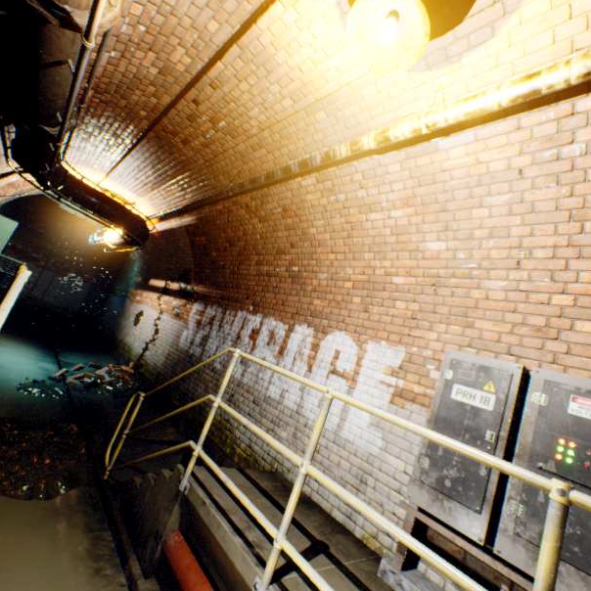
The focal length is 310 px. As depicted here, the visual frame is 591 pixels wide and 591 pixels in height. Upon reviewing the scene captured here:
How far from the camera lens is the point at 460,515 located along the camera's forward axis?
228 cm

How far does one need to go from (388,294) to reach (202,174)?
3.99 metres

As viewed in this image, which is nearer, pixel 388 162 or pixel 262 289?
pixel 388 162

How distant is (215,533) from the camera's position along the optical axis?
2380mm

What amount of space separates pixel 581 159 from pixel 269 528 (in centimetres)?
334

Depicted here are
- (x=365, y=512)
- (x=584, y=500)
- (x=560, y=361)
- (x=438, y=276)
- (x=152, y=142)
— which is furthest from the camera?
(x=152, y=142)

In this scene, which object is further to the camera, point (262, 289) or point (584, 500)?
point (262, 289)

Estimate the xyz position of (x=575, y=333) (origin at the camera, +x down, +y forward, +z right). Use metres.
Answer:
(0.29, 2.39, 2.15)

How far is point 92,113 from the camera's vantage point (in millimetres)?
4629

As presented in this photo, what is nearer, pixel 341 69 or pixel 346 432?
pixel 341 69

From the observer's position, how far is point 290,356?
4.60 m

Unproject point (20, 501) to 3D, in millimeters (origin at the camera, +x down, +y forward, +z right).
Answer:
(2135, 3221, -2849)

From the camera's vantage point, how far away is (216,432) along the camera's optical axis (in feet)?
16.7

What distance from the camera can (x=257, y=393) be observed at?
15.7 feet

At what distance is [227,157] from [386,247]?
2842 mm

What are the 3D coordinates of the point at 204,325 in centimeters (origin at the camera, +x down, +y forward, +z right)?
(66, 683, -200)

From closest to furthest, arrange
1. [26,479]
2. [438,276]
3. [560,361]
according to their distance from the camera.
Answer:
[560,361] < [438,276] < [26,479]

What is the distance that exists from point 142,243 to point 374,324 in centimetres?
545

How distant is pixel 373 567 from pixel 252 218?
480 cm

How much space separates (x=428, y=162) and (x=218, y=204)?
13.4ft

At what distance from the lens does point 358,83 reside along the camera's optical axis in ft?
9.40

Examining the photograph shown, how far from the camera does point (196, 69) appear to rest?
3.43m

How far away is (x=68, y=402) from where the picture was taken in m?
6.28
